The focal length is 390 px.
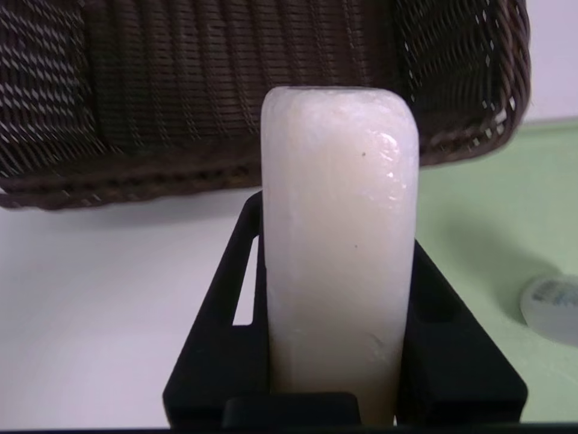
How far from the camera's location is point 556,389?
0.278 meters

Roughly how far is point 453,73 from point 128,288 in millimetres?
267

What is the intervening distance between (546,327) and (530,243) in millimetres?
61

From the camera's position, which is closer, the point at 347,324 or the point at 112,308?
the point at 347,324

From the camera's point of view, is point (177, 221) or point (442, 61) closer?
point (442, 61)

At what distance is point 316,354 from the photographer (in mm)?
74

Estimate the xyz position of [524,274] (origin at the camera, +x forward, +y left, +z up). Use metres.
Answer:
(0.283, -0.173, -0.042)

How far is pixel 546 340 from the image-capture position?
280 mm

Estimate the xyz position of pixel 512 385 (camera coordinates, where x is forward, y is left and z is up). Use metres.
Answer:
(0.064, -0.037, -0.028)

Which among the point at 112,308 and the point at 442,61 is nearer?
the point at 442,61

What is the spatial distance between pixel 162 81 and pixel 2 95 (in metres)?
0.105

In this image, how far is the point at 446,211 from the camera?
287 millimetres

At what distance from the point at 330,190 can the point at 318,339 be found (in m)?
0.028

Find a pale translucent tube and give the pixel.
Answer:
(339, 240)

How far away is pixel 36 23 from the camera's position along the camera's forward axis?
9.92 inches

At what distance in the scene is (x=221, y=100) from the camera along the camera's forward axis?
292mm

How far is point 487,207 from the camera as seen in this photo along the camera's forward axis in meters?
0.286

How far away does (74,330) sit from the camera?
295mm
